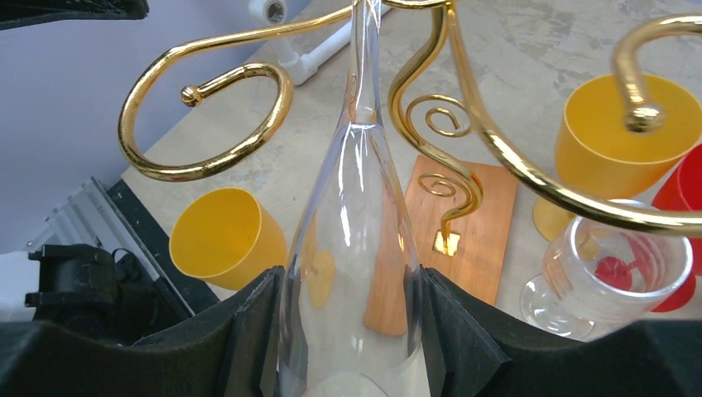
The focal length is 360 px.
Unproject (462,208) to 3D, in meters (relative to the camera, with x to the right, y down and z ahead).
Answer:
(0.088, 0.005, 0.302)

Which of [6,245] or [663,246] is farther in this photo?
[6,245]

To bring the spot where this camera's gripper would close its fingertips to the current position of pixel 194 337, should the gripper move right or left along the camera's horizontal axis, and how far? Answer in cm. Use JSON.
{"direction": "left", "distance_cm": 3.1}

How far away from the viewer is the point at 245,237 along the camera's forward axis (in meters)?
0.353

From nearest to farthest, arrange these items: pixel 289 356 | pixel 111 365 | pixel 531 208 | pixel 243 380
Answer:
pixel 111 365 < pixel 243 380 < pixel 289 356 < pixel 531 208

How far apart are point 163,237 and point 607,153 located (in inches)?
21.59

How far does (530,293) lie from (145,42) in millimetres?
643

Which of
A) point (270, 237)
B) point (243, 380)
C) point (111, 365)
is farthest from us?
point (270, 237)

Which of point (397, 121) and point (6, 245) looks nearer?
point (397, 121)

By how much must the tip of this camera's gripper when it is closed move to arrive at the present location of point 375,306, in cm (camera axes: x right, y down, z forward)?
(0.8, 0.7, -3.3)

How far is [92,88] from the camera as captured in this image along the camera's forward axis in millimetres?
538

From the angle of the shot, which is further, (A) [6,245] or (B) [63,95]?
(A) [6,245]

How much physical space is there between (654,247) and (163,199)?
58.6cm

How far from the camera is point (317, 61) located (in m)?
0.576

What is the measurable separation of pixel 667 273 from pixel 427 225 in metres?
0.228

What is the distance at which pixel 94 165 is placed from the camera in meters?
0.597

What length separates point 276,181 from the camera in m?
0.511

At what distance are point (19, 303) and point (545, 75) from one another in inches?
24.71

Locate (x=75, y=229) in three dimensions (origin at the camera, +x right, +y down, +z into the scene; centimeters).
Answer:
(-44.8, 4.2, 56.4)

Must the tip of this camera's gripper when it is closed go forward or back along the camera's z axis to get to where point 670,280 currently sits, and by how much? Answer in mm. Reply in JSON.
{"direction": "forward", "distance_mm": 44}

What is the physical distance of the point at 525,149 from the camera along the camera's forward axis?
0.438 meters

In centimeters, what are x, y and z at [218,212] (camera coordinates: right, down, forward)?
(-12.6, 0.9, 32.6)

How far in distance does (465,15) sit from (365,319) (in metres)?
0.590

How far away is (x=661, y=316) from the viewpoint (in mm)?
327

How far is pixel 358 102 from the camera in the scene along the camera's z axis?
0.373ft

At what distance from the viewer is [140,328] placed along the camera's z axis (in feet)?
1.380

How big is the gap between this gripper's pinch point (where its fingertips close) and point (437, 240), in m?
0.262
